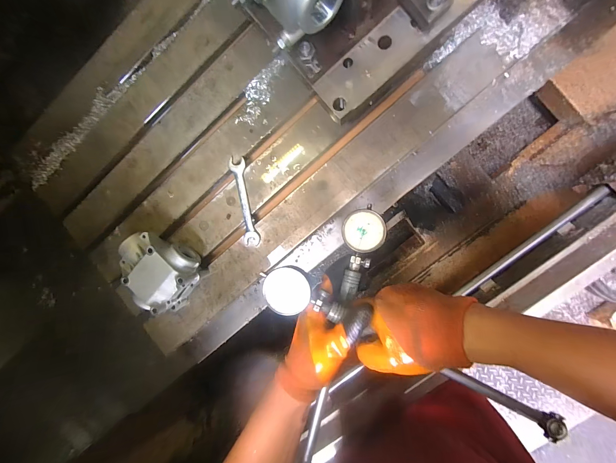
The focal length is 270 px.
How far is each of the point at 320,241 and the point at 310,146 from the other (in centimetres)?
20.9

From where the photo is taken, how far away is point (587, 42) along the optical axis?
1.723 ft

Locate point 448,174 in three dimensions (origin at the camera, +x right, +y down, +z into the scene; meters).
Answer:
(0.513, -0.208, 0.972)

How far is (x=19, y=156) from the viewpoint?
0.612 meters

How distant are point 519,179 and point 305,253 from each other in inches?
33.14

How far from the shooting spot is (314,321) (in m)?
0.313

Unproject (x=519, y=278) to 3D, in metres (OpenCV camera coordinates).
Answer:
(0.464, 0.102, 0.585)

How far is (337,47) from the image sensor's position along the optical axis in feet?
1.200

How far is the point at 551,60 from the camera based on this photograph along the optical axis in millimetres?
531

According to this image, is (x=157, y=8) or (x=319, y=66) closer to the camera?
(x=319, y=66)

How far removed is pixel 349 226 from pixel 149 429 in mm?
1365

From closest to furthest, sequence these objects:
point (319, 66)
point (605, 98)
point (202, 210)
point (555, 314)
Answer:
1. point (319, 66)
2. point (202, 210)
3. point (605, 98)
4. point (555, 314)

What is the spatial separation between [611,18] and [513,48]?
236mm

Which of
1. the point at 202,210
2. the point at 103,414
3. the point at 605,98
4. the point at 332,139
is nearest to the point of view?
the point at 332,139

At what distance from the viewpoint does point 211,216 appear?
1.835 feet

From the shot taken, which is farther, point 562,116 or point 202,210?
point 562,116

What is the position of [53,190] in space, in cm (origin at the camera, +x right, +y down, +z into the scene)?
(-57.9, -9.3, 60.8)

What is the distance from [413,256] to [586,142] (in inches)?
25.69

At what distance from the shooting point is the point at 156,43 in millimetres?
555

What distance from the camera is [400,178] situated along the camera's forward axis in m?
0.573

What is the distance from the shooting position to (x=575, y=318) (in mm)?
1124

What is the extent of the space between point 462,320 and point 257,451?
260 millimetres

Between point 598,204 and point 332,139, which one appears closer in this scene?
point 332,139
